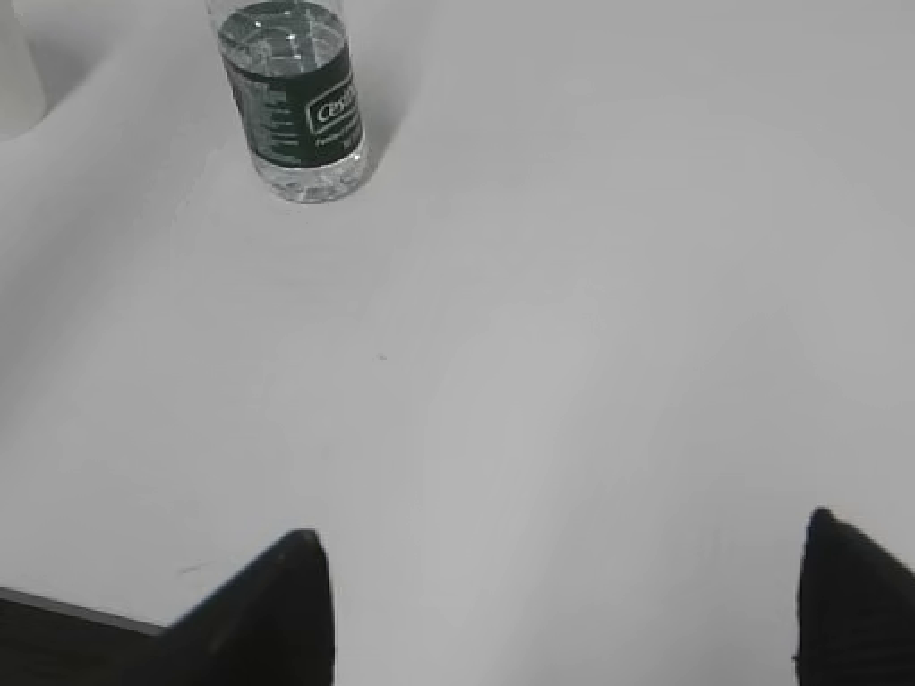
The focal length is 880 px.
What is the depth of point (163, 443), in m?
0.372
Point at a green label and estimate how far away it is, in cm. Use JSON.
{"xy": [299, 117], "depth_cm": 41.1}
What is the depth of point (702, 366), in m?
0.411
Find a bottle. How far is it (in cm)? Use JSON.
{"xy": [283, 49], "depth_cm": 38.7}
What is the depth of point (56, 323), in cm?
40.4
